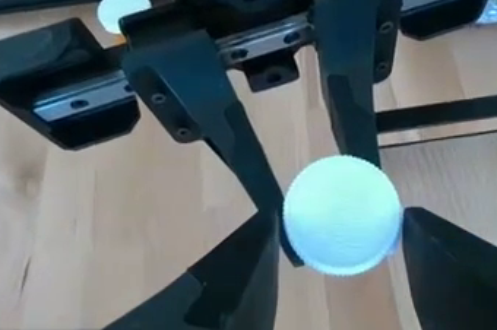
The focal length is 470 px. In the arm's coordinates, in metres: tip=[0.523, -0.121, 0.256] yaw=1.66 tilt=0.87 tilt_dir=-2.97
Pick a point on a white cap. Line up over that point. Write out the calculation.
White cap: pixel (341, 213)
Going straight down, the gripper lands at: (348, 227)
Error right in the picture: about -0.002 m
Error up in the picture: about 0.002 m
Picture right, in the arm's axes = (cos(yaw), sin(yaw)) = (cos(1.66), sin(1.66)) = (-0.089, 0.996)
Picture up, in the arm's axes = (-sin(yaw), cos(yaw)) = (-0.996, -0.089)
Move = error right * picture right + error up * picture up = -0.002 * (-0.089, 0.996) + 0.002 * (-0.996, -0.089) = (-0.002, -0.002) m
Target = tip + move = (0.523, -0.121) + (-0.002, -0.002) = (0.521, -0.123) m
Length of the move = sqrt((-0.002)^2 + (-0.002)^2) = 0.003 m
Lined up already (within 0.02 m)? 0.003 < 0.02, so yes
